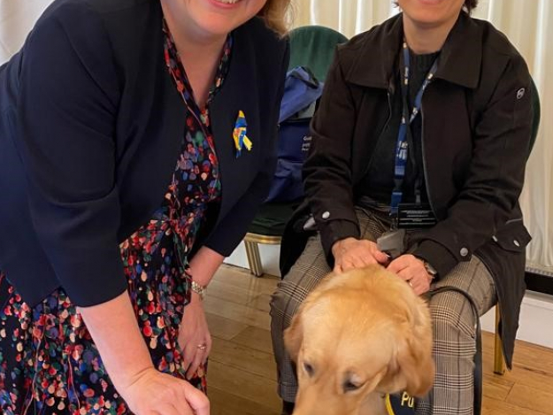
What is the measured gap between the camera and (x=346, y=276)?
1.42 m

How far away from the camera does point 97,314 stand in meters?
1.01

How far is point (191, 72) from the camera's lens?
1.15 metres

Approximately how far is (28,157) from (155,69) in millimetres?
251

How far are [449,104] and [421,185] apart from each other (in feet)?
0.74

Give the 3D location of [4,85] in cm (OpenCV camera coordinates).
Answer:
(-47, -21, 108)

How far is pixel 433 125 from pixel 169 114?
2.62 ft

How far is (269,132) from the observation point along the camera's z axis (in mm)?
1324

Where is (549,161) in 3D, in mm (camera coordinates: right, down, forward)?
(973, -164, 2245)

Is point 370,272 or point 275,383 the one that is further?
point 275,383

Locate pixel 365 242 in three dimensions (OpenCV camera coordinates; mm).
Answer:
(225, 87, 1583)

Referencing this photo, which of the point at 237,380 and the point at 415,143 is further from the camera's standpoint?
the point at 237,380

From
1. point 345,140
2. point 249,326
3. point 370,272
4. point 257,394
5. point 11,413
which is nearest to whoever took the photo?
point 11,413

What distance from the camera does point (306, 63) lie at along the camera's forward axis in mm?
2432

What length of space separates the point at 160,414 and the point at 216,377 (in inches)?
50.7

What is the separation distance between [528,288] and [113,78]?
1901 mm

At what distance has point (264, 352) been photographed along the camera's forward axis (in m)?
2.39

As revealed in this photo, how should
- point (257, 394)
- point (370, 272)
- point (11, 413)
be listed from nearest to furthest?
point (11, 413) → point (370, 272) → point (257, 394)

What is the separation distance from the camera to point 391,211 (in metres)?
1.71

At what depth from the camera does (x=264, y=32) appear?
50.4 inches

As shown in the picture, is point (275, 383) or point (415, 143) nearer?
point (415, 143)

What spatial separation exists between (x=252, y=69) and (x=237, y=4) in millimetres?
193

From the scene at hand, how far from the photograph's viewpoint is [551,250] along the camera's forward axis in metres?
2.33
